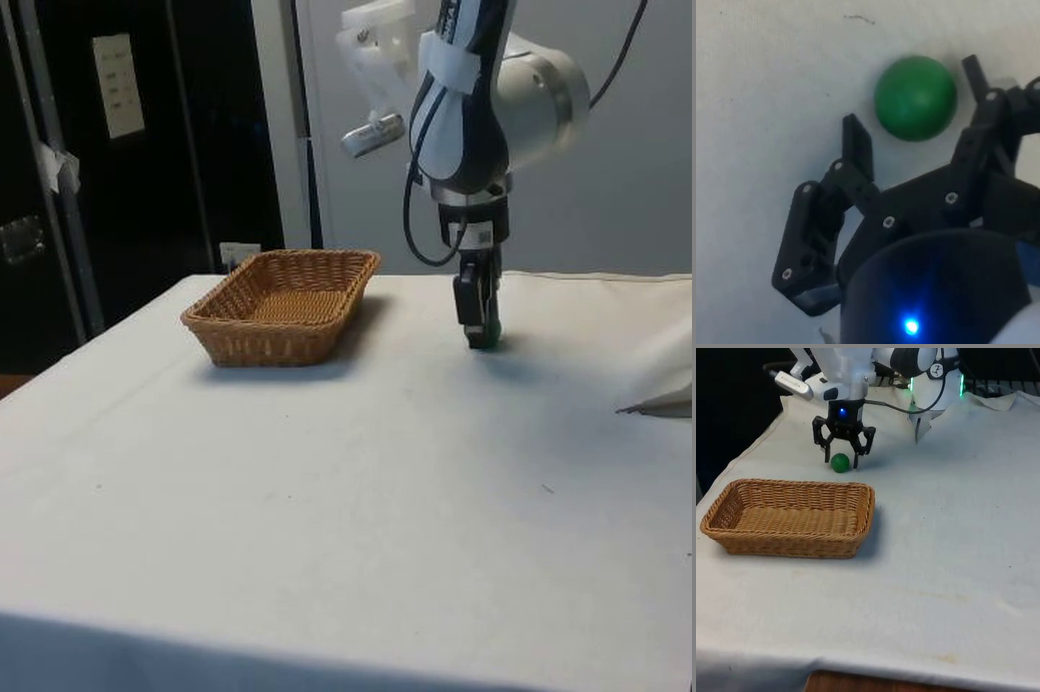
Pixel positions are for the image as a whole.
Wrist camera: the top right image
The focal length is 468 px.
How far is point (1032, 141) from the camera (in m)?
0.306
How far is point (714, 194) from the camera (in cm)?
29.4
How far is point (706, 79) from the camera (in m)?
0.246
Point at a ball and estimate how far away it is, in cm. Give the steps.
Pixel: (915, 97)
Opposite edges: (915, 56), (915, 141)
Span in pixels = 141 - 56 = 85 px
True span ~ 4.5 cm
Distance from the camera = focal length * true span / span in pixels = 468 * 4.5 / 85 = 24.8 cm
